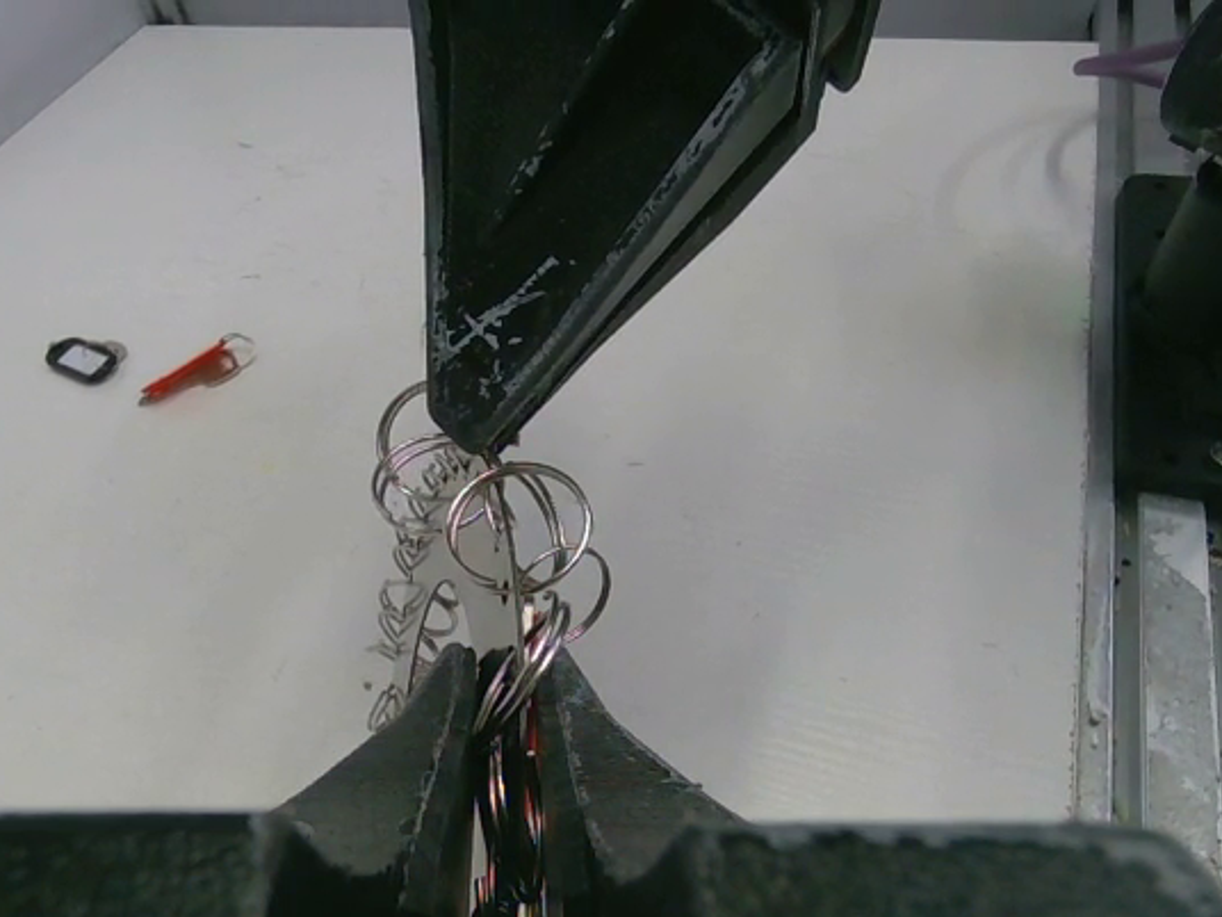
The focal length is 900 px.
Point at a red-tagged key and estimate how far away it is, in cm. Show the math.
Location: (220, 363)
Endpoints: (155, 403), (251, 342)
Size in the image = sqrt((251 - 155)^2 + (403 - 342)^2) = 114 px
Actual size ≈ 5.7 cm
Distance from the camera = focal length * actual size / size in the image = 900 * 5.7 / 114 = 45.0 cm
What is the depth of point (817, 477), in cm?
35.5
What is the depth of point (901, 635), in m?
0.311
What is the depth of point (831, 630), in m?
0.315
